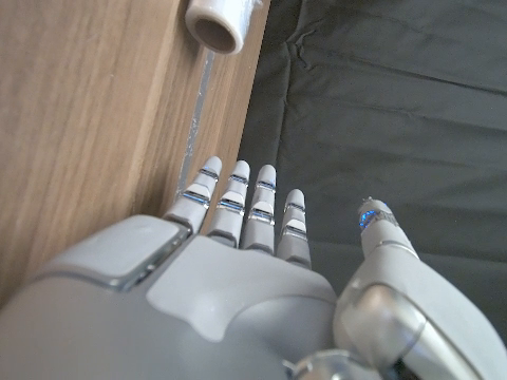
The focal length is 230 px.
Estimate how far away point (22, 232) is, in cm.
9.3
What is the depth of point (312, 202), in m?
0.516
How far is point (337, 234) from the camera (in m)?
0.520
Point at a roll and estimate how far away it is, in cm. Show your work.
Position in the image: (217, 17)
Edge pixels: (187, 26), (247, 26)
Span in pixels = 247 - 187 = 60 px
Physical span: about 4.6 cm
Depth = focal length * physical span / span in pixels = 230 * 4.6 / 60 = 17.6 cm
